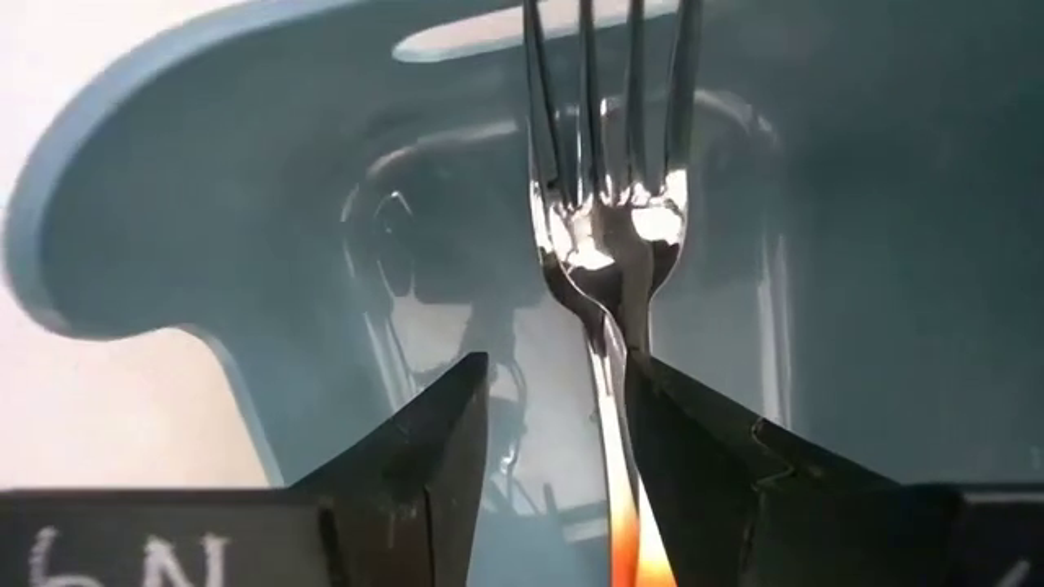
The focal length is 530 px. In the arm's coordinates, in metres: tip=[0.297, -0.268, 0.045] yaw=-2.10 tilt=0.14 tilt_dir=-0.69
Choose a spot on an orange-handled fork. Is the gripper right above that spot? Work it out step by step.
Orange-handled fork: at (607, 245)
Going straight down, the gripper lands at: (554, 322)
Gap right in the image ≈ 0.012 m
Gap up in the image ≈ 0.023 m
Image right, in the arm's axes = (cos(yaw), sin(yaw)) = (cos(-2.10), sin(-2.10)) = (-0.505, -0.863)
Image up, in the arm's axes = (-sin(yaw), cos(yaw)) = (0.863, -0.505)
Move = gap right · image right + gap up · image up = 0.012 · (-0.505, -0.863) + 0.023 · (0.863, -0.505) = (0.014, -0.022) m
New position = tip + move = (0.297, -0.268) + (0.014, -0.022) = (0.311, -0.290) m
Distance to move = √(0.014² + (-0.022)²) = 0.026 m
Lined up (within 0.02 m)? 0.026 ≥ 0.02, so no
